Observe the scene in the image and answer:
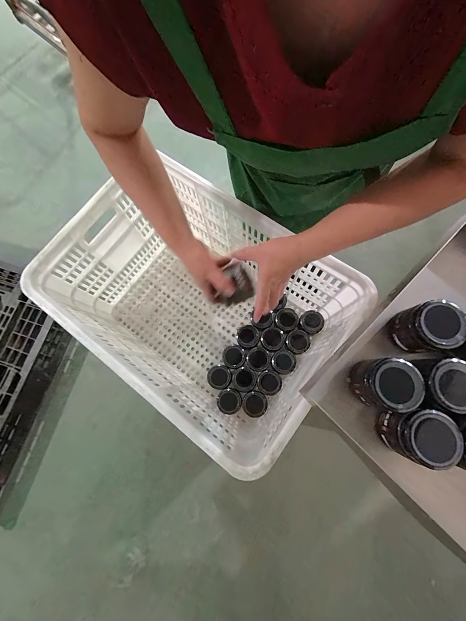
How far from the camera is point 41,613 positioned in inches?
33.64

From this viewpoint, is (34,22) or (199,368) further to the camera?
(34,22)

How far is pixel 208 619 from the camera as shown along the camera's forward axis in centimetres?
82.2

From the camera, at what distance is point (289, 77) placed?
19.0 cm

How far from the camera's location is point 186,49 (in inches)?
7.86

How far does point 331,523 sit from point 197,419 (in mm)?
752

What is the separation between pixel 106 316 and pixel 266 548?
926 millimetres

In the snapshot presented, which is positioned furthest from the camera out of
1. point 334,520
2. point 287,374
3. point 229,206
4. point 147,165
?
point 334,520

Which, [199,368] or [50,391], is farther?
[50,391]

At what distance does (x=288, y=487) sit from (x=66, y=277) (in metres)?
0.980

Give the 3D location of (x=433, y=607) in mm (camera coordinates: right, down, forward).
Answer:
(653, 965, 823)

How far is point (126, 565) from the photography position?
0.897 m

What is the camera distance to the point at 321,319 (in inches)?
27.70

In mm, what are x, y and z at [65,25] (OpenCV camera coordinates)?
(-134, -229, 203)

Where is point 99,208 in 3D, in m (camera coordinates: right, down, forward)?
(-0.292, -0.223, 0.554)

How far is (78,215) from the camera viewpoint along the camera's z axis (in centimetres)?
53.7

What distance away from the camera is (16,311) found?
1.039 m

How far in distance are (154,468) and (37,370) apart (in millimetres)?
636

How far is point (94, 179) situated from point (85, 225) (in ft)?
3.880

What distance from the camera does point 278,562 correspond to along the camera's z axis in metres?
0.835

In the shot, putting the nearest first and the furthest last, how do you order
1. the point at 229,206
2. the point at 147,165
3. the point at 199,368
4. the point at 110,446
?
1. the point at 147,165
2. the point at 229,206
3. the point at 199,368
4. the point at 110,446

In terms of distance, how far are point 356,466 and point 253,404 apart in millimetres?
543
